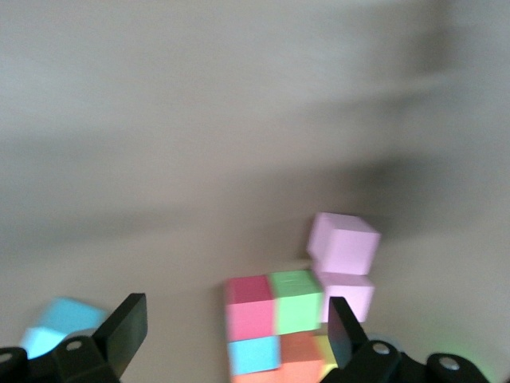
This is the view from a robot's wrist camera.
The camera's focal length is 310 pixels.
For the pale pink block at pixel (355, 287) to have a smaller x coordinate than the light blue cube at pixel (66, 317), which way must the x-axis increase across the image: right or left?
Answer: Left.
From the camera's view, would pushing the light blue cube at pixel (66, 317) on its right side make it slide toward the pale pink block at pixel (355, 287)?
Answer: No.
